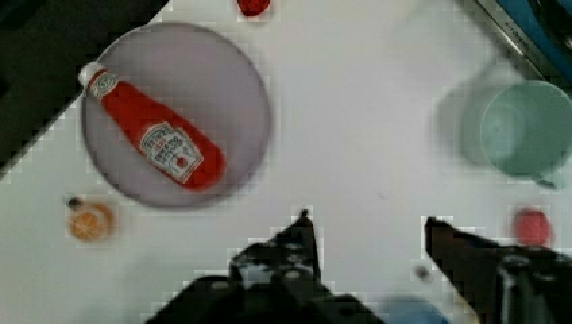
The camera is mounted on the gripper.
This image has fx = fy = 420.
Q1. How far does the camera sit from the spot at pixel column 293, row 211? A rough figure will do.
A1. From the lens, the spot at pixel column 293, row 211 is about 584 mm away.

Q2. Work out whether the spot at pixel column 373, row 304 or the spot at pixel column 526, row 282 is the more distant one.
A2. Between the spot at pixel column 373, row 304 and the spot at pixel column 526, row 282, the greater distance from the camera belongs to the spot at pixel column 373, row 304.

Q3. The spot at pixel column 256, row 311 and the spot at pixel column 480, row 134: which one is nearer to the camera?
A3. Comparing how far the spot at pixel column 256, row 311 and the spot at pixel column 480, row 134 are from the camera, the nearer is the spot at pixel column 256, row 311.

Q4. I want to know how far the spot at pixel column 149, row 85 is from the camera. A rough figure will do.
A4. Seen from the camera, the spot at pixel column 149, row 85 lies at a depth of 576 mm.

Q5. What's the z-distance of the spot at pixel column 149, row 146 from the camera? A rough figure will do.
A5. The z-distance from the camera to the spot at pixel column 149, row 146 is 515 mm.

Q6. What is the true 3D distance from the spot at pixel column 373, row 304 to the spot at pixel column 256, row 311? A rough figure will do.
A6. The 3D distance between the spot at pixel column 373, row 304 and the spot at pixel column 256, row 311 comes to 525 mm.

